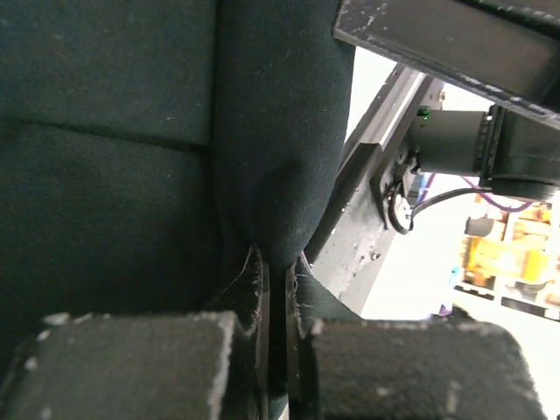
- Camera distance of pixel column 488, row 157?
- Approximately 294 mm.
- Guess how far pixel column 414, row 158 is from the lens.
- Approximately 337 mm.
- Depth reading at pixel column 461, row 253?
- Approximately 772 mm.
- Which one is more in the foreground, pixel column 413, row 398 or pixel column 301, row 180?
- Pixel column 413, row 398.
- How far is pixel column 283, row 232 from me, looking through this camera?
- Approximately 125 mm.
- Range to pixel column 546, row 21?
- Approximately 103 mm.
